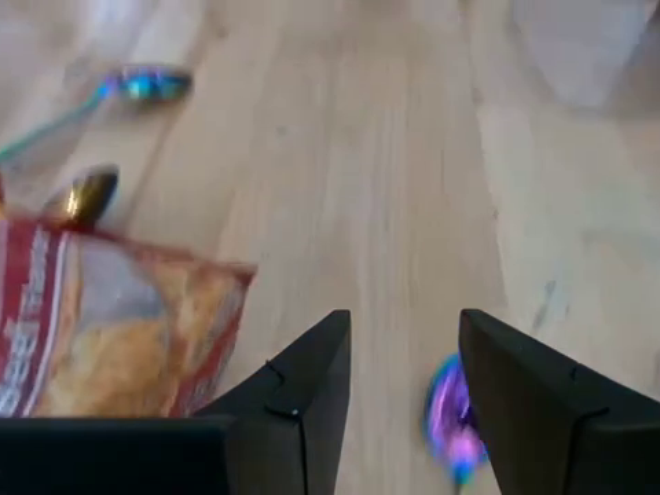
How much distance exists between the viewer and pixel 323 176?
9.81 inches

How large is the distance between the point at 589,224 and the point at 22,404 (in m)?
0.256

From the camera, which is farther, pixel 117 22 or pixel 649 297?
pixel 117 22

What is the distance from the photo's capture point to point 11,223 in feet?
0.451

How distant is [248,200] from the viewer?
23.8 centimetres

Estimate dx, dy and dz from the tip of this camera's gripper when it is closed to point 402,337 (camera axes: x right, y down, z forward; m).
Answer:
(0.014, 0.021, 0.087)

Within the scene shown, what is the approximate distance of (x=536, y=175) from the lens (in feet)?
0.830

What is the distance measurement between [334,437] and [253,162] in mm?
196

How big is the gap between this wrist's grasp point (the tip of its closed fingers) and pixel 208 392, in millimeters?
78

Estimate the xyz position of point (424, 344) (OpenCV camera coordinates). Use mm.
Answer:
(42, 43, 193)

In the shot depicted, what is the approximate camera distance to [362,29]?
33.7 cm

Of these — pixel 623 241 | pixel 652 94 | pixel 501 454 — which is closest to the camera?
pixel 501 454

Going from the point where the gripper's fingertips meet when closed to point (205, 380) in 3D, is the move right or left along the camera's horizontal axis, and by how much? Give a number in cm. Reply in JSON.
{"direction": "left", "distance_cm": 5.7}

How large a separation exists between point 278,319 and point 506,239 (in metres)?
0.123

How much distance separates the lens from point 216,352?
0.463 ft

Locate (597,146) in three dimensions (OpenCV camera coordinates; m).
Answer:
(0.169, -0.064, 0.269)

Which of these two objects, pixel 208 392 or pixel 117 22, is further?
pixel 117 22

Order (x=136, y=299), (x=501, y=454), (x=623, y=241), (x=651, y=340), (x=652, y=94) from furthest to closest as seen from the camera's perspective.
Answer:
(x=652, y=94) > (x=623, y=241) > (x=651, y=340) > (x=136, y=299) > (x=501, y=454)

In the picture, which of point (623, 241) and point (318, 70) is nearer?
point (623, 241)

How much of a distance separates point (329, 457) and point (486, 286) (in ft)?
0.503

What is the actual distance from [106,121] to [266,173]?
104mm

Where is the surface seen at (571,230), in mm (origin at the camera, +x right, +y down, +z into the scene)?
(130, -9, 230)

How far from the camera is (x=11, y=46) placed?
0.310 metres

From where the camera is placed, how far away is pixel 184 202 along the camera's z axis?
23.7cm

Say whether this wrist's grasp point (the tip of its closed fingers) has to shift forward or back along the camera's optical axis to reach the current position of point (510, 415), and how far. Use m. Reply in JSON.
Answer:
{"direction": "back", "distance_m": 0.033}

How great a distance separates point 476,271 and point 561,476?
16.1 cm

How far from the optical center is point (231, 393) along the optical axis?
0.215 ft
